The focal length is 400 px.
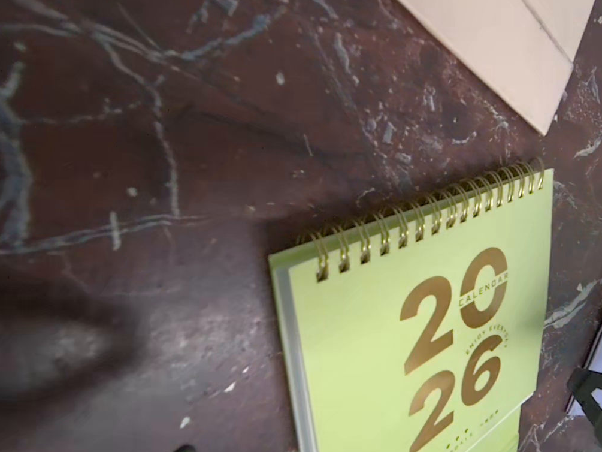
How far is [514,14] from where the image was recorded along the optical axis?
157 millimetres

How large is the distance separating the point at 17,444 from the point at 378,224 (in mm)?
111

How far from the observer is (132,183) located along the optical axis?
11.5 cm

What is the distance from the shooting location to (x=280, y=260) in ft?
0.433

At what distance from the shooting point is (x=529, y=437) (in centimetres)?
27.0

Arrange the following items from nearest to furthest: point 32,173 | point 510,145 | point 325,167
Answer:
1. point 32,173
2. point 325,167
3. point 510,145

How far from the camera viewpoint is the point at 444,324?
0.163 meters

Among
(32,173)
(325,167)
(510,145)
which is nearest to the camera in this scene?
(32,173)

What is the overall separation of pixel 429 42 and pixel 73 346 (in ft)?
0.468

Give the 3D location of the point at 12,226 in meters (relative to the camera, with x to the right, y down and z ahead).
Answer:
(-0.061, 0.000, 0.107)

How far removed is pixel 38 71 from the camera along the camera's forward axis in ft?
0.336

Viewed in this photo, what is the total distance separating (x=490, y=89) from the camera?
16.7 cm

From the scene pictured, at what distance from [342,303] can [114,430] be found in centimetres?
7.1

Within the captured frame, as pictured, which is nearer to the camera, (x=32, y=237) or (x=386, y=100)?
(x=32, y=237)

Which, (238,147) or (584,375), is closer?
(238,147)

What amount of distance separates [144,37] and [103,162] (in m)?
0.030

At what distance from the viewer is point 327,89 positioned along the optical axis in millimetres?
132

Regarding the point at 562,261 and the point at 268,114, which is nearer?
the point at 268,114

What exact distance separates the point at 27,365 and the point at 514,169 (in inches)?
7.53

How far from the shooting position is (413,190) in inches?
6.25

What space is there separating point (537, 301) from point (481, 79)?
0.390 ft

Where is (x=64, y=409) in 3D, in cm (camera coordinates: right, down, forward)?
(-5.9, 4.5, 12.1)

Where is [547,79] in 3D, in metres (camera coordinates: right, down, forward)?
(0.120, -0.068, 0.177)
